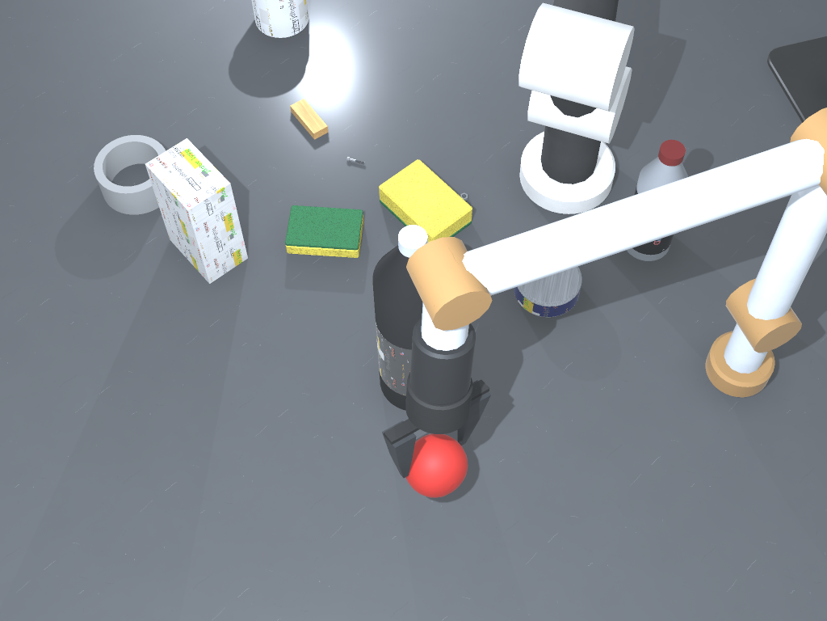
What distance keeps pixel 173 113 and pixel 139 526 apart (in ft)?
2.039

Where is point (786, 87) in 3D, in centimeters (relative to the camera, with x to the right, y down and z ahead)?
(53.4, -31.9, 168.6)

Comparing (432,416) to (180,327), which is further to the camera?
(180,327)

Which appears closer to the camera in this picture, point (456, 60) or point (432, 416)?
point (432, 416)

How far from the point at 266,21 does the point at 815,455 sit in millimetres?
971

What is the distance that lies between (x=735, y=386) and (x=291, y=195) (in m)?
0.637

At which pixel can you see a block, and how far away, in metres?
[308, 119], 1.659 metres

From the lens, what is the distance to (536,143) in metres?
1.605

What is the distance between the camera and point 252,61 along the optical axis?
5.691ft

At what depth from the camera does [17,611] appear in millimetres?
1314

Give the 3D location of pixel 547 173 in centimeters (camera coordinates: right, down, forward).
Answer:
(18.0, -18.3, 157.4)

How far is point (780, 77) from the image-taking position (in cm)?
169.5

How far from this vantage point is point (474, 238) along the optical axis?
5.143 feet

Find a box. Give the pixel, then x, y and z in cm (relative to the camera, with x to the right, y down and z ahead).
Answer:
[198, 209], at (-25.7, -12.0, 140.7)

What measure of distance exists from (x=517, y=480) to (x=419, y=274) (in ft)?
1.309

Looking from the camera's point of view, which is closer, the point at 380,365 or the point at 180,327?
the point at 380,365

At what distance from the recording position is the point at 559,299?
4.844 ft

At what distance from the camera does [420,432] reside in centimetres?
142.3

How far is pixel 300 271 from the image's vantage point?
60.77 inches
